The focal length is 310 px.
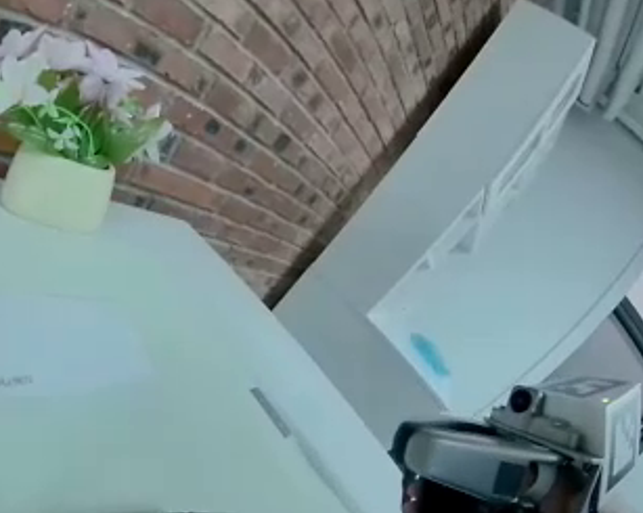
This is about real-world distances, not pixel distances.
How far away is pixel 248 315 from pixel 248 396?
0.16 meters

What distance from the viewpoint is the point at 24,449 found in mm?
87

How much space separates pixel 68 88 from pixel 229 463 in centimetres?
35.9

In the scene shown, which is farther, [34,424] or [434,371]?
[434,371]

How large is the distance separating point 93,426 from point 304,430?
0.719 feet

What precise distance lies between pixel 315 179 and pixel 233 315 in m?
0.60

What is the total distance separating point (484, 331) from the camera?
5.957 feet

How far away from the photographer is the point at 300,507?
0.665ft

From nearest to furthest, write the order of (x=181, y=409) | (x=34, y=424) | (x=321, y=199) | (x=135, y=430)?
1. (x=34, y=424)
2. (x=135, y=430)
3. (x=181, y=409)
4. (x=321, y=199)

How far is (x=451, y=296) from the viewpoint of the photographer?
1.91m

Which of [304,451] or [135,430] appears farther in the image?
[304,451]

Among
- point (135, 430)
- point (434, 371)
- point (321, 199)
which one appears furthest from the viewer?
point (434, 371)

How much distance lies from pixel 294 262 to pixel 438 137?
593 millimetres

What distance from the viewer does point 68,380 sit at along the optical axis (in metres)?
0.14

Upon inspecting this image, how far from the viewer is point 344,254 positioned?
1.04 m

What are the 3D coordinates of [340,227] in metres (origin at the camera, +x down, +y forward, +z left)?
(-0.104, 1.214, -0.067)

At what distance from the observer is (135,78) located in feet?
1.29

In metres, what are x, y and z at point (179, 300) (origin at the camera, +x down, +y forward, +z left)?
(0.044, 0.324, 0.154)

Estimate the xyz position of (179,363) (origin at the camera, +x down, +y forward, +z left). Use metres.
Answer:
(0.088, 0.238, 0.117)

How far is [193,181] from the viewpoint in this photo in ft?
1.92

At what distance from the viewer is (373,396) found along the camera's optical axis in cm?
94.8

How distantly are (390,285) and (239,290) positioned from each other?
597 mm

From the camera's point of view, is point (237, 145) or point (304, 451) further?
point (237, 145)
